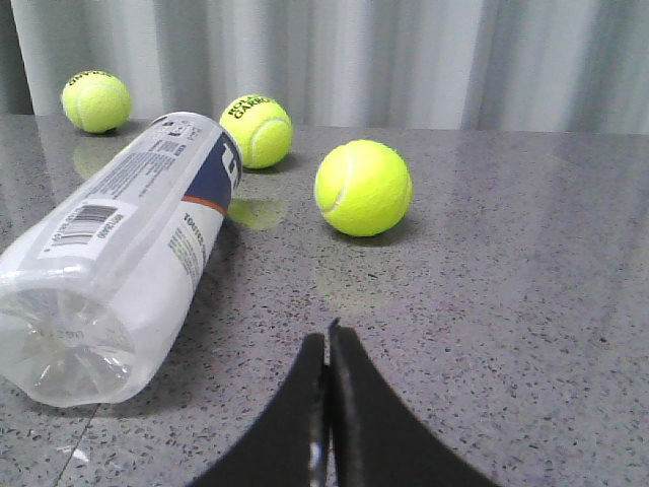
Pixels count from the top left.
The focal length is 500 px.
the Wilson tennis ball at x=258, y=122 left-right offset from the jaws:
Left: 2.4 in
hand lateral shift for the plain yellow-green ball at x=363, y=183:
Right: 0.9 in
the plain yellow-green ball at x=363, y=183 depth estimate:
12.6 in
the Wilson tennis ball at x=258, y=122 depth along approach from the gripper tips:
13.5 in
